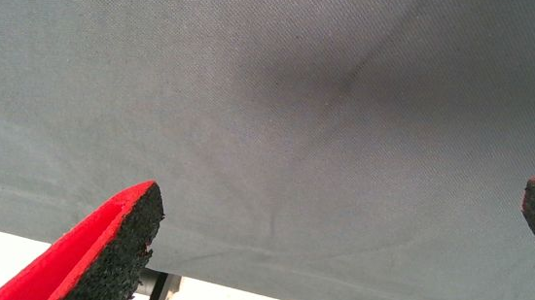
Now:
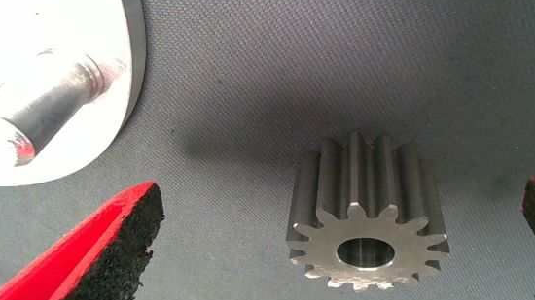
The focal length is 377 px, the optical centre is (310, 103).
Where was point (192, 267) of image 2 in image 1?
[125, 38]
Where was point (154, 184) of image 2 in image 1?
on the gripper
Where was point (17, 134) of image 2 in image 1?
out of view
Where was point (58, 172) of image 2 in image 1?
out of view
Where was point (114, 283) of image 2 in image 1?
on the gripper
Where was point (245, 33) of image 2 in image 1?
out of view
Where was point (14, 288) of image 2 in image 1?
on the gripper
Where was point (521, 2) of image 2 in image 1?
out of view
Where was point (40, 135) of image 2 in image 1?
out of view
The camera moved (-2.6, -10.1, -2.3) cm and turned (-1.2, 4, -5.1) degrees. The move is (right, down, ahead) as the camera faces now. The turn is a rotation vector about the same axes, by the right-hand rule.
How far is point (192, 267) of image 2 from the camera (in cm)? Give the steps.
Match in image 1: (125, 38)
Lens distortion: small
With the camera's turn undone = (125, 38) rotated by (1.2, -4, 5.1) degrees = (98, 9)
Shift in y = 9 - 267 = -258 px
Pixels from centre = 9 - 103 = -94 px
Depth = (focal length * move down - pixels from centre * move ahead) / shift = (377 * (-10.1) - (-94) * (-2.3)) / (-258) = (-3807.7 - 216.2) / (-258) = -4023.9 / (-258) = 15.6 cm
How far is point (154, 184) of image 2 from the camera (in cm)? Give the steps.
Match in image 1: it moves with the camera, so can't triangulate
Estimated depth ≈ 9.2 cm
